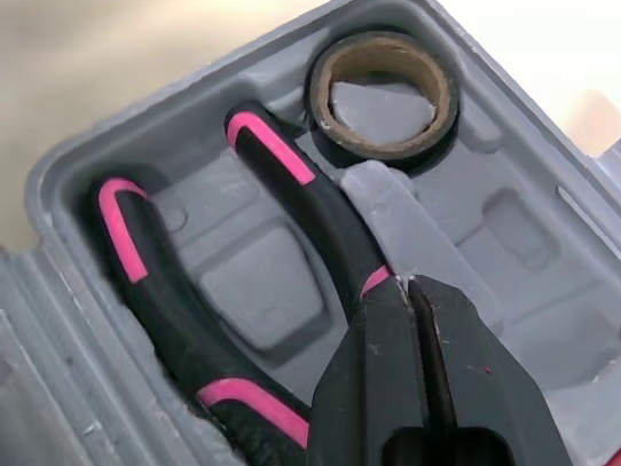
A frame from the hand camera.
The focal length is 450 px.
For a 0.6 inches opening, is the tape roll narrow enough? no
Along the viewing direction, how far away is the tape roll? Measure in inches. 4.6
